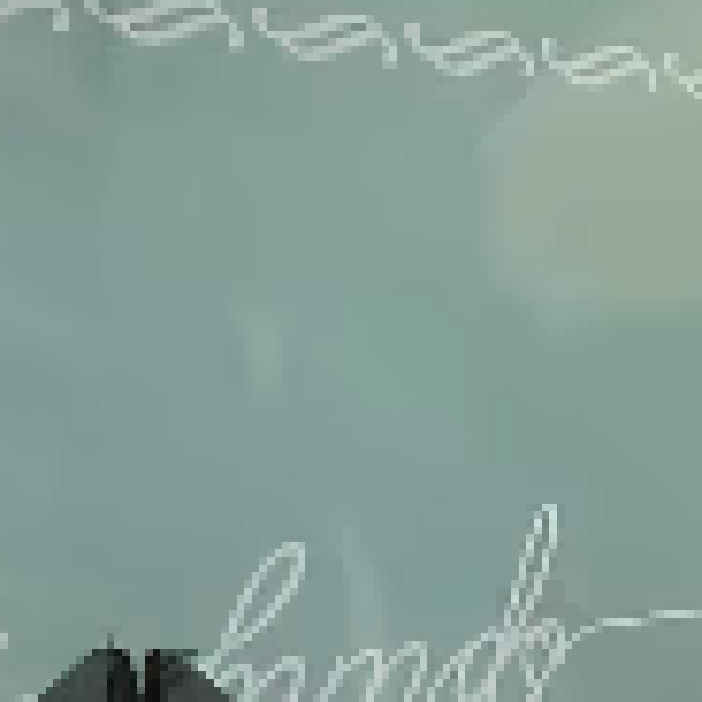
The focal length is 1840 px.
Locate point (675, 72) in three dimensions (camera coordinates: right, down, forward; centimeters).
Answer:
(6.6, -5.7, 38.8)

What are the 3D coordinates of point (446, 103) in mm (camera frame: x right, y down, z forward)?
(18, -46, 348)

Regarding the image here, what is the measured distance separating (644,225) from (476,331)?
5.1cm

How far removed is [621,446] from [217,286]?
10.6cm

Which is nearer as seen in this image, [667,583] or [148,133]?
[148,133]

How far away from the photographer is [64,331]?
29.7cm

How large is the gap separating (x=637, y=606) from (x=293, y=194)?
12.2 cm

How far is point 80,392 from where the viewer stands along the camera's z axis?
0.983 ft

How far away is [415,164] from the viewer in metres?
0.344

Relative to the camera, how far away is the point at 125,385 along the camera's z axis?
305mm

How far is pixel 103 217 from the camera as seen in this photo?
30.1 centimetres

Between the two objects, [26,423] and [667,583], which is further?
[667,583]

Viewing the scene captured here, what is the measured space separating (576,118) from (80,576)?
0.140 metres

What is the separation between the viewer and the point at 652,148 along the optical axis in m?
0.384

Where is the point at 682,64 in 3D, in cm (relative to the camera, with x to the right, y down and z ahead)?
(6.8, -5.9, 38.9)

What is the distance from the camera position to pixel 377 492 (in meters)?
0.340

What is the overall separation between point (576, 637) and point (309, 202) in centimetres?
11.0

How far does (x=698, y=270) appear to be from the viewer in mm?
394

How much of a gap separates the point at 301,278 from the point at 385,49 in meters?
0.046

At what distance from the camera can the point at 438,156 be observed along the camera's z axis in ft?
1.140

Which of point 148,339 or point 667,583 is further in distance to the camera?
point 667,583
